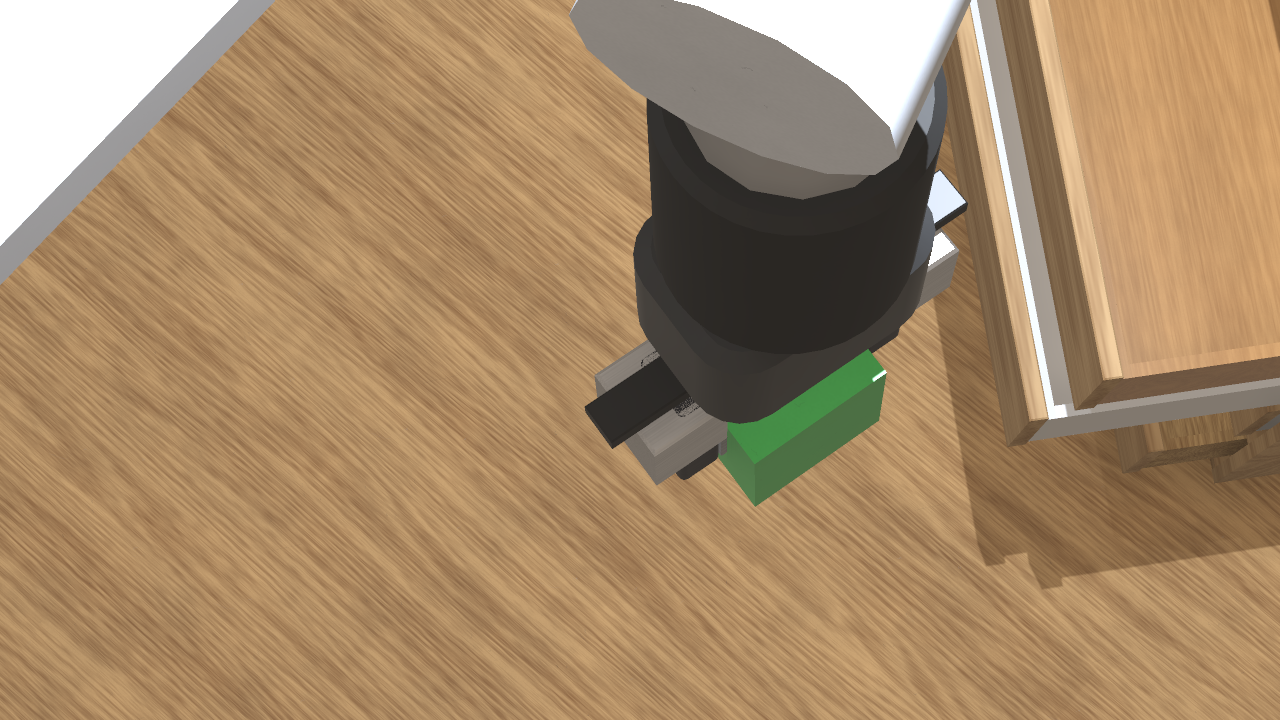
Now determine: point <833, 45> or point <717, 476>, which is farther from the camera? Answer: Point <717, 476>.
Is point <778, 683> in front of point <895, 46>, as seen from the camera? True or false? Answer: False.
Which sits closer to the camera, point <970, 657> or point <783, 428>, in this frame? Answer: Point <783, 428>.
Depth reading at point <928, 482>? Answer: 1.74m.
